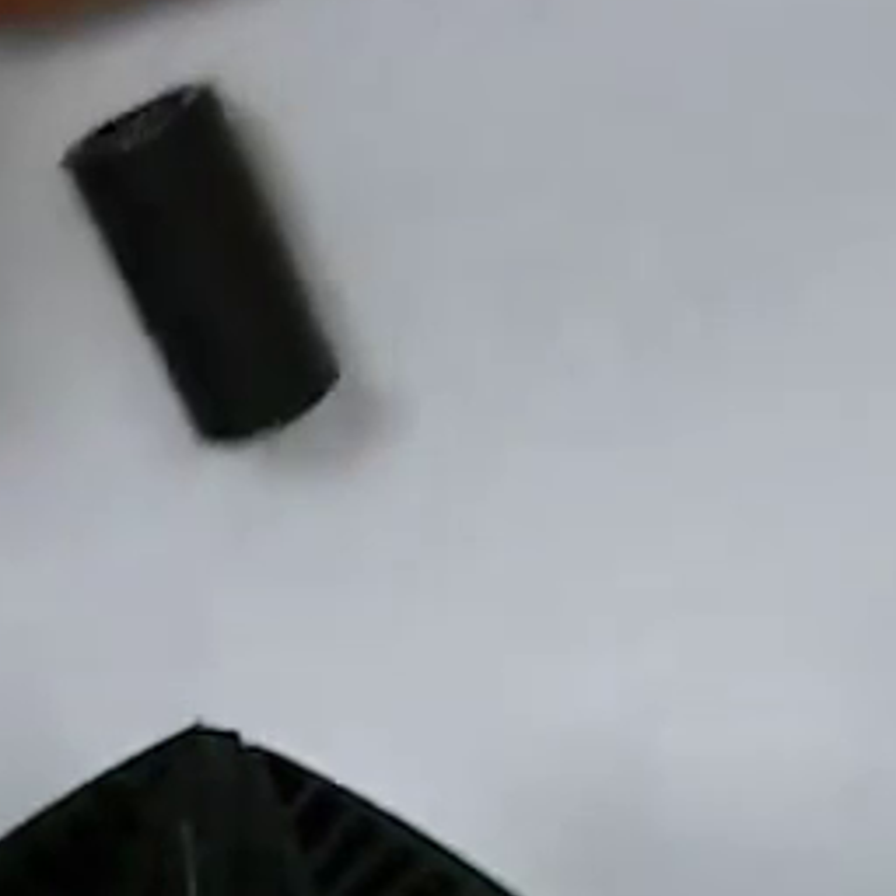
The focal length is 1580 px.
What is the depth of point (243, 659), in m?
0.199
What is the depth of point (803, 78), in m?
0.172
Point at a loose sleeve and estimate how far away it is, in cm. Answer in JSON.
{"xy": [201, 260], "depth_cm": 16.7}
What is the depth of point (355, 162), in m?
0.175
